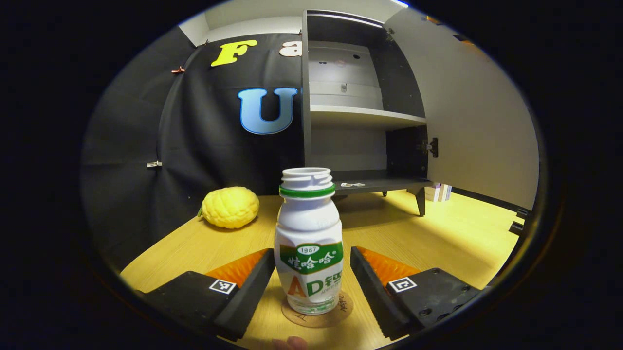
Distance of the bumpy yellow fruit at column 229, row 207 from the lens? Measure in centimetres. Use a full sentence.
The camera sees the bumpy yellow fruit at column 229, row 207 at a depth of 34.8 cm.
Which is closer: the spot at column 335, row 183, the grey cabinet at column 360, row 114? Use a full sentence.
Of the spot at column 335, row 183 and the grey cabinet at column 360, row 114, the camera is closer to the grey cabinet at column 360, row 114.
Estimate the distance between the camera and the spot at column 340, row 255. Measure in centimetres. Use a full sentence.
The distance between the camera and the spot at column 340, row 255 comes out to 10.4 cm.
